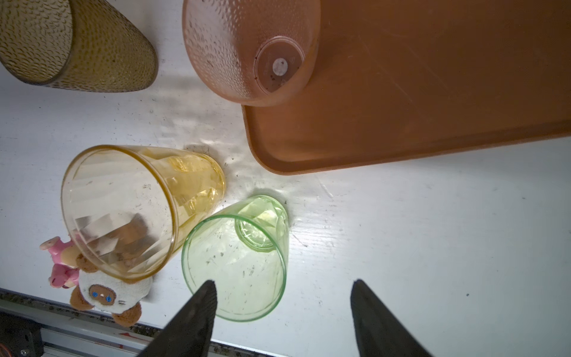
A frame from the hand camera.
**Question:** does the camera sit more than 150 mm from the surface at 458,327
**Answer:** Yes.

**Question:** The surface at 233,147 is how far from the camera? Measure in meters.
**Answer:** 0.199 m.

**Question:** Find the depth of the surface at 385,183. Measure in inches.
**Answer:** 7.1 in.

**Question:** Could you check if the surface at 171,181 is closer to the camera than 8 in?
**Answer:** Yes.

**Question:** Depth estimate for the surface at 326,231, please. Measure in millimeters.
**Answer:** 198 mm.

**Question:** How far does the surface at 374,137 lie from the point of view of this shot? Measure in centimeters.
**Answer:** 17.3 cm.

